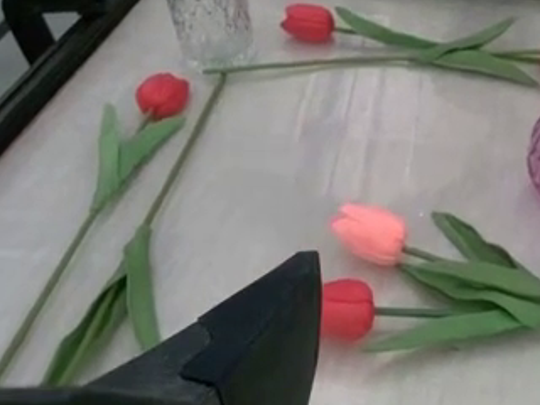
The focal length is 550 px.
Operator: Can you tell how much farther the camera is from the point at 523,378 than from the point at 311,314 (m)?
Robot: 0.175 metres
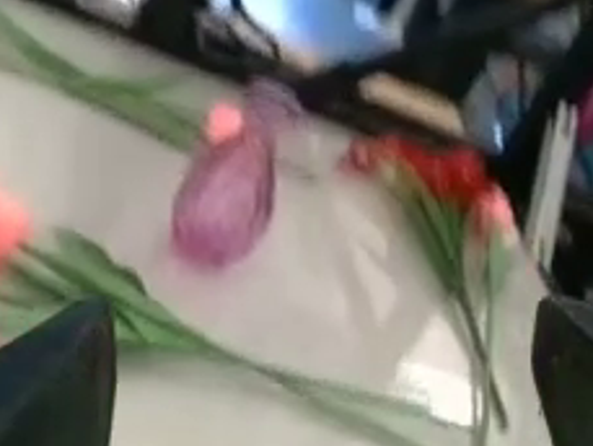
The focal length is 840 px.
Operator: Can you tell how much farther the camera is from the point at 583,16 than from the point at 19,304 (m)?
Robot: 0.338 metres
